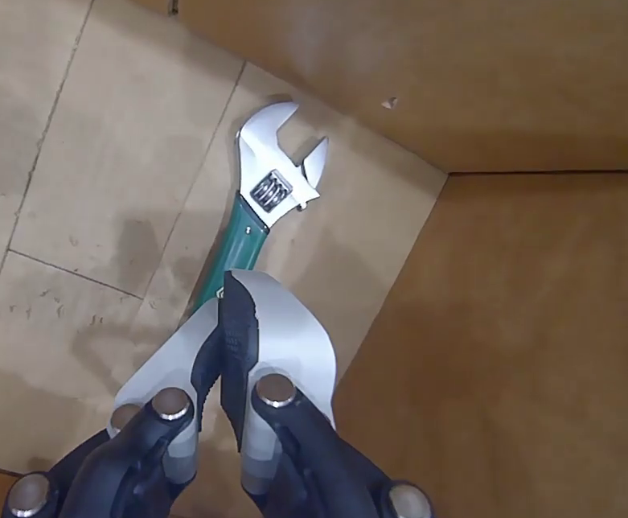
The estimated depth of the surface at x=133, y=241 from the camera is 15.9 centimetres.
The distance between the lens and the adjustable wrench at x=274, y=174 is 16.8 centimetres.
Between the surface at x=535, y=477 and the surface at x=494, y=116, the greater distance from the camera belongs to the surface at x=494, y=116.
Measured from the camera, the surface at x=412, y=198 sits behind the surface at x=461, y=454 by 6.9 centimetres.
